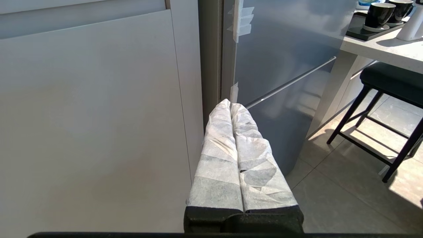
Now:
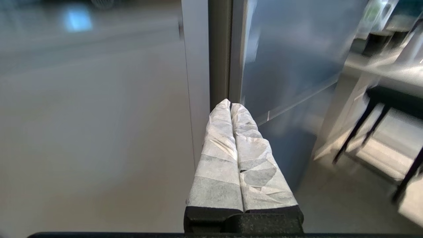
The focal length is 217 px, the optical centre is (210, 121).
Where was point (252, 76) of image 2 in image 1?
[245, 54]
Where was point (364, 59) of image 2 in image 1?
[364, 33]
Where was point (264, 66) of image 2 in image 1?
[258, 43]
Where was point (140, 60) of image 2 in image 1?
[120, 37]
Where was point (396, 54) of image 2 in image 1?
[397, 28]
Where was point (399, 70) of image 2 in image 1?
[400, 45]
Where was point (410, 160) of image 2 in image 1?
[404, 139]
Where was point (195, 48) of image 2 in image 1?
[182, 24]
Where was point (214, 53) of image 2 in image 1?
[204, 29]
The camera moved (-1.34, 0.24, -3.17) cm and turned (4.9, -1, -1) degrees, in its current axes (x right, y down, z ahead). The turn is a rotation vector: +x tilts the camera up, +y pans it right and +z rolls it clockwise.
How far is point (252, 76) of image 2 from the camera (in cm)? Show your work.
In image 1: (245, 54)
Lens distortion: small
With the camera's turn undone = (245, 54) rotated by (-4.9, 1, 1) degrees = (249, 74)
Parallax in x = 249 - 252 = -3 px, too small to triangulate
Estimated depth ~ 55.3 cm
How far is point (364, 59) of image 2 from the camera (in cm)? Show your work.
In image 1: (364, 33)
Lens distortion: small
With the camera's turn undone = (364, 33) rotated by (-4.9, 1, 1) degrees = (366, 56)
Parallax in y = 56 - 59 = -3 px, too small to triangulate
Estimated depth ~ 96.0 cm
